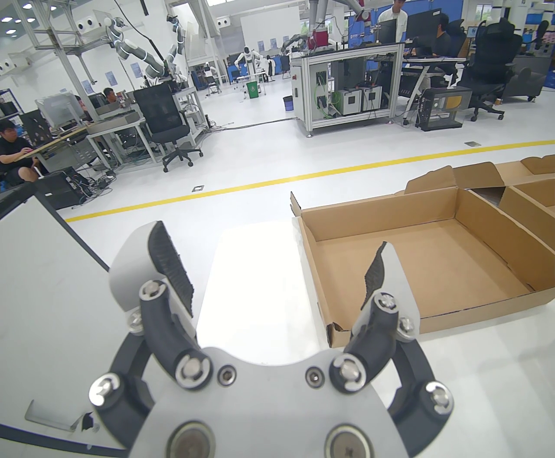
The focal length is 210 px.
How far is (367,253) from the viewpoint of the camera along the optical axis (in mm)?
380

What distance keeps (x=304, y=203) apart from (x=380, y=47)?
2.305 m

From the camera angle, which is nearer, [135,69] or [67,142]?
[67,142]

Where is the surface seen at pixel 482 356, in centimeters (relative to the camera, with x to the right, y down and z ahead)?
(25.9, 15.1, 22.7)

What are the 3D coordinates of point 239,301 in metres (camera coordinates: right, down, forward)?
(-0.053, 0.120, 0.358)

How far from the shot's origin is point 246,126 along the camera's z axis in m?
3.765

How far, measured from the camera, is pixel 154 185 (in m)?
2.607

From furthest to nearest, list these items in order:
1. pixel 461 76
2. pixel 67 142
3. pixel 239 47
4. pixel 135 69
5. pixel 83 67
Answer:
pixel 239 47 → pixel 135 69 → pixel 83 67 → pixel 67 142 → pixel 461 76

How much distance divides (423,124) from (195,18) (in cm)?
558.0

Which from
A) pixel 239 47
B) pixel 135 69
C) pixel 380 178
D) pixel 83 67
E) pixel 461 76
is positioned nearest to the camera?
pixel 380 178

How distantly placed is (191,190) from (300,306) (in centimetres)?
229.2

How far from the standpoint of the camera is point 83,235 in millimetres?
2007

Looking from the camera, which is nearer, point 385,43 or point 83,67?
point 385,43

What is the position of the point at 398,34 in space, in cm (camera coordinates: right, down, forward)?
(163.9, -252.0, 241.6)

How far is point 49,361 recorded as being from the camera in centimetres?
36.1

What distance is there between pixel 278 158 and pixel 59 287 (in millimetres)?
2435

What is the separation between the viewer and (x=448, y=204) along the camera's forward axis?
0.393m

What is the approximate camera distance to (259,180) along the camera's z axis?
7.369 feet

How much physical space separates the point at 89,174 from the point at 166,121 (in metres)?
1.859

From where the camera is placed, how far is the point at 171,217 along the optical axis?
1.959 m

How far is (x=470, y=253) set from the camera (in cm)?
33.5

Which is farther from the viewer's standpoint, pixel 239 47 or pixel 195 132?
pixel 239 47

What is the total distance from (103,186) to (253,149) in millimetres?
2283
